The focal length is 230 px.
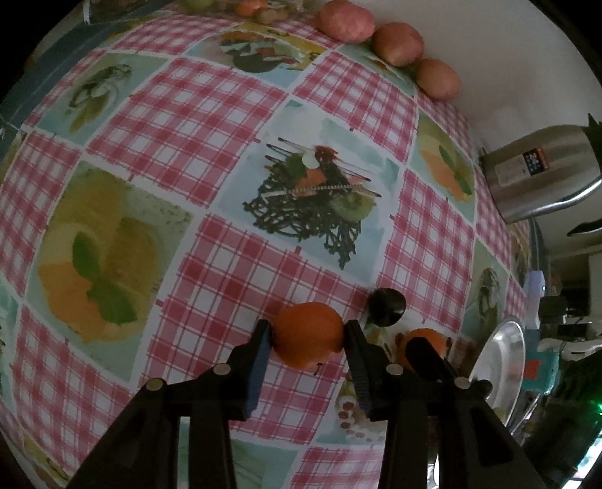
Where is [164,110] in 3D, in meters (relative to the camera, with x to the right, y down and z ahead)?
(-0.106, -0.117, 0.121)

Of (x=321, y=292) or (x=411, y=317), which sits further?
(x=411, y=317)

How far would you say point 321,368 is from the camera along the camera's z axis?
0.462ft

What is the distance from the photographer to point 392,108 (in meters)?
0.195

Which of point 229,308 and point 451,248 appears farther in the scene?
point 451,248

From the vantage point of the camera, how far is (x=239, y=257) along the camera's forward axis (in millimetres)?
132

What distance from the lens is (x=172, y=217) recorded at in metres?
0.121

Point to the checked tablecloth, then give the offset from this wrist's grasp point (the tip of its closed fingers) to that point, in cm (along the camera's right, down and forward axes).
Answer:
(211,112), offset (-6.9, -14.8, 0.3)

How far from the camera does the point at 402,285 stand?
0.170 m

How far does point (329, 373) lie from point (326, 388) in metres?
0.012

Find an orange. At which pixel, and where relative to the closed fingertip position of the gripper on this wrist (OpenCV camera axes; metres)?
[308, 333], offset (0.002, -0.003, -0.026)

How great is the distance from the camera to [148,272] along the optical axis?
0.113 m

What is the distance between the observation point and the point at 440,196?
0.200m

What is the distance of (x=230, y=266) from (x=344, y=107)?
0.170 meters

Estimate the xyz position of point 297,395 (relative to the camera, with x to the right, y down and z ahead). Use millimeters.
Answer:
(-5, 84, 133)

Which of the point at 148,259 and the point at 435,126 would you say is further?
the point at 435,126

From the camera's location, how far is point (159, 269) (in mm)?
115

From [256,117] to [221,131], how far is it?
0.029 m

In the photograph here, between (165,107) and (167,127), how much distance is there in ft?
0.079
